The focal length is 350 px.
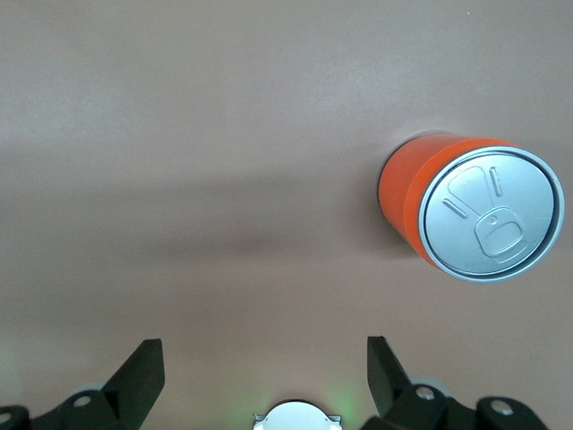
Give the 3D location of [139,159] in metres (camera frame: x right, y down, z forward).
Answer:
(-0.270, -0.104, 0.624)

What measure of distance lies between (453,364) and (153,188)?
671 mm

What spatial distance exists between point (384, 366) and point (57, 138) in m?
0.70

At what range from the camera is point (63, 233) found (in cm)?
67.0

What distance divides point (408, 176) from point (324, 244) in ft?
0.74

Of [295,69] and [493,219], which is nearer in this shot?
[493,219]

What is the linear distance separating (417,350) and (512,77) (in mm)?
514

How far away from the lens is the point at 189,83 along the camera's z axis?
586mm

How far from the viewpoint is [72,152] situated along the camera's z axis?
63.0 cm

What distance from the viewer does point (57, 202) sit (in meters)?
0.66

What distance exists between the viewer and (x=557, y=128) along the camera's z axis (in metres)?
0.56

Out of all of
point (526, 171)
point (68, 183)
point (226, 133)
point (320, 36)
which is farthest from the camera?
point (68, 183)

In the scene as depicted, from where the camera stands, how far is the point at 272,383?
0.72 m

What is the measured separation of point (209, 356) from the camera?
715mm

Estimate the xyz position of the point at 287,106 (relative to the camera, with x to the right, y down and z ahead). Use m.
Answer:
(-0.001, -0.186, 0.583)

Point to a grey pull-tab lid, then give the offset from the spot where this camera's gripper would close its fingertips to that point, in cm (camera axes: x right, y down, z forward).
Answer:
[466,210], offset (21.9, -6.6, 24.1)

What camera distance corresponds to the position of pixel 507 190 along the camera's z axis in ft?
1.29

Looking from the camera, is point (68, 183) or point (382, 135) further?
point (68, 183)
